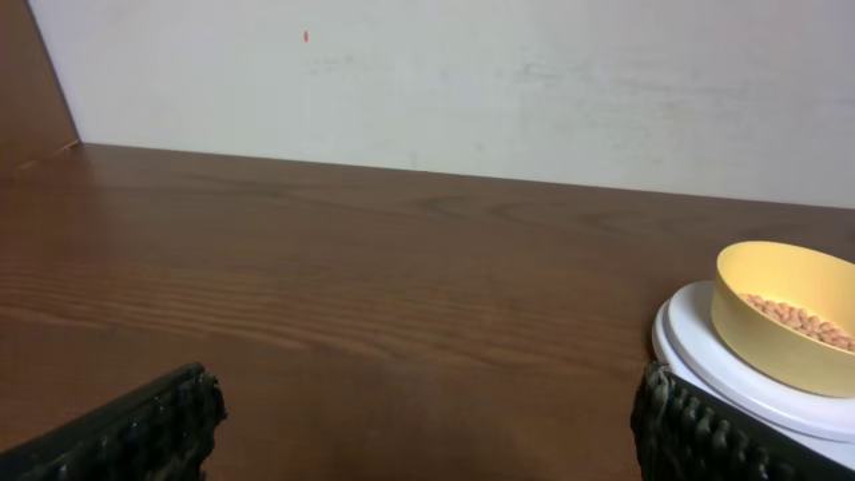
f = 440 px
Compute the lateral displacement of the bowl near 776,271 from the center of the fingertips. Use centimetres. Answer in a sentence.
Answer: The sideways correction needed to align the end effector with the bowl near 776,271 is 26.1 cm to the right.
